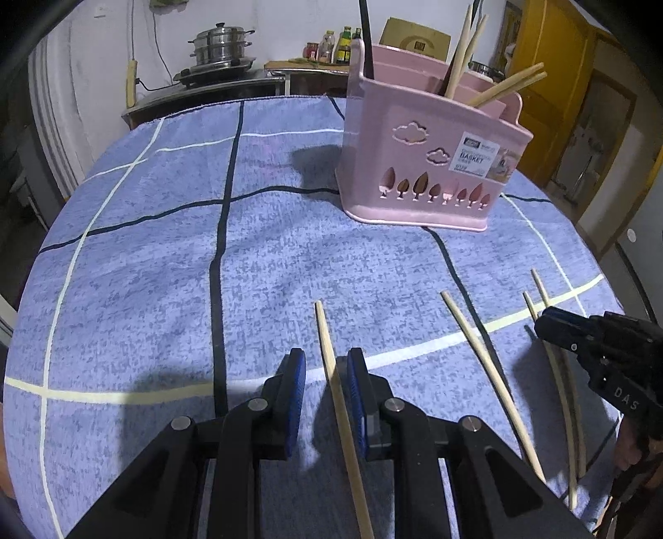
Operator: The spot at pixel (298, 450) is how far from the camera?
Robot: Around 101 millimetres.
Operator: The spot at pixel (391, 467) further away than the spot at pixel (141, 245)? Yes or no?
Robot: no
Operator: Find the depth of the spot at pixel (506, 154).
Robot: Its depth is about 143 millimetres.
